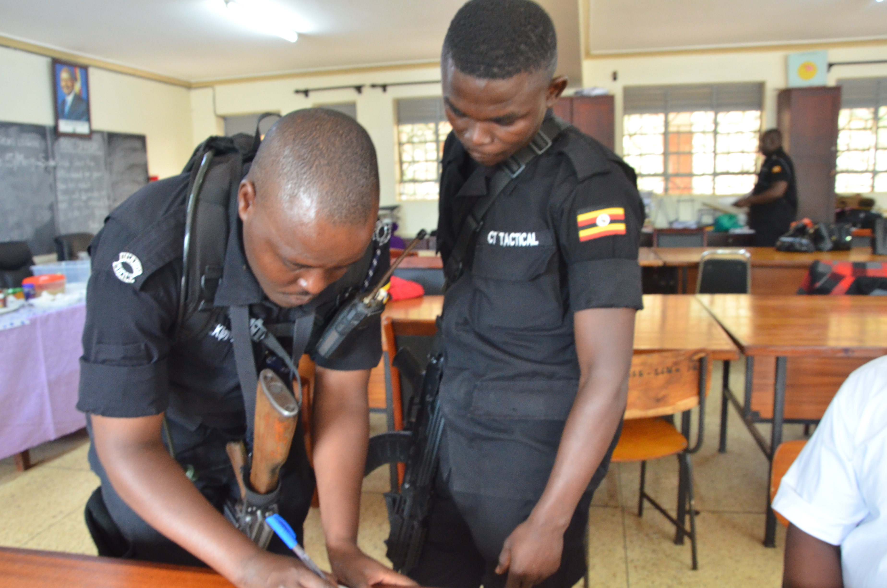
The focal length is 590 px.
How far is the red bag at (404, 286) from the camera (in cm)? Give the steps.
Opposite edges: (389, 283), (423, 294)
Physical size ≈ 17.7 cm
Size in pixels = sqrt((423 - 389)^2 + (294 - 283)^2) = 36 px
Depth = focal length * physical size / size in pixels = 590 * 17.7 / 36 = 290.1 cm
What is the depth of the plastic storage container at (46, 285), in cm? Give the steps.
Opposite edges: (22, 287), (65, 282)
Physical size ≈ 23.7 cm
Size in pixels = sqrt((65 - 22)^2 + (287 - 282)^2) = 43 px
Depth = focal length * physical size / size in pixels = 590 * 23.7 / 43 = 325.2 cm
